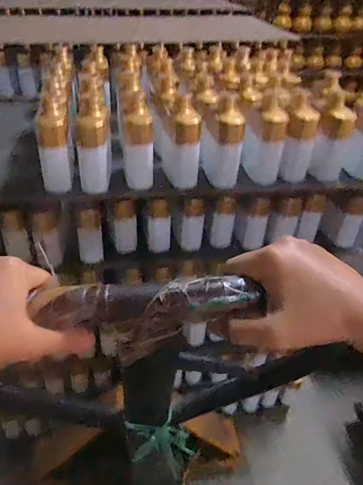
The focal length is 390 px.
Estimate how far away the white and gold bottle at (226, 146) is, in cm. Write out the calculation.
Opposite edges: (225, 94), (225, 188)
Actual size ≈ 18.4 cm
Size in the image = 188 − 94 = 94 px
Distance from the camera = focal length × actual size ÷ size in the image = 390 × 18.4 ÷ 94 = 76.3 cm
